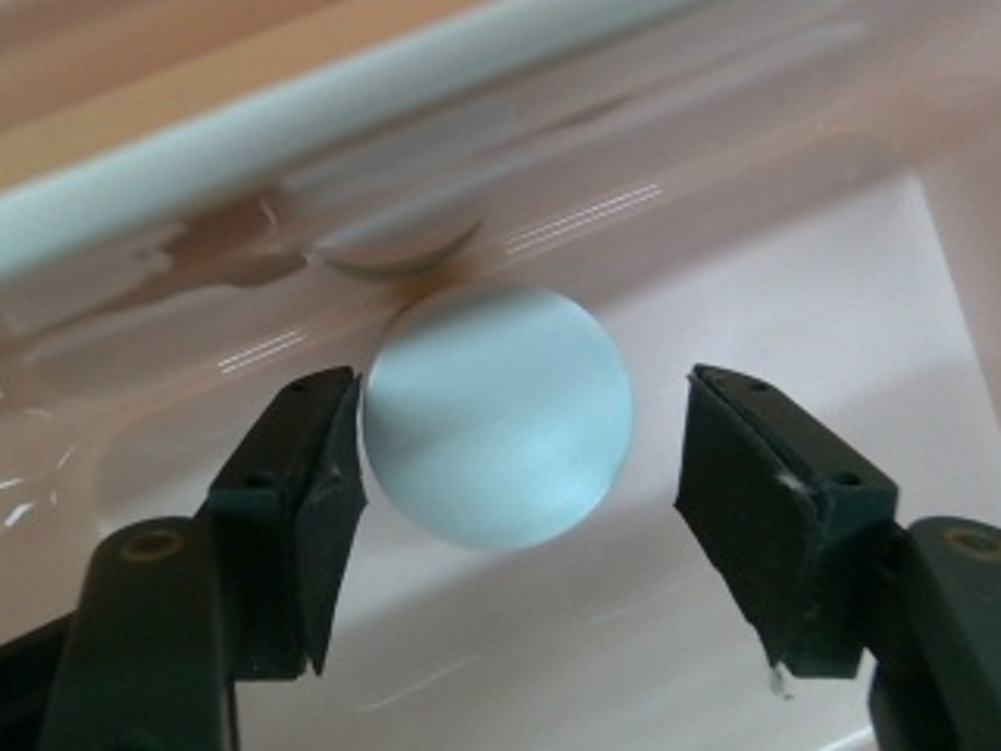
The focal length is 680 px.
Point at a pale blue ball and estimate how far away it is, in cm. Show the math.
Position in the image: (498, 420)
Opposite edges: (364, 419), (633, 419)
Size in the image = 633 − 364 = 269 px
Actual size ≈ 3.6 cm
Distance = focal length × actual size ÷ size in the image = 680 × 3.6 ÷ 269 = 9.1 cm
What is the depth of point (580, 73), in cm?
13.5
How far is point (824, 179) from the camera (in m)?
0.15
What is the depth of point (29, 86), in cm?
13.6
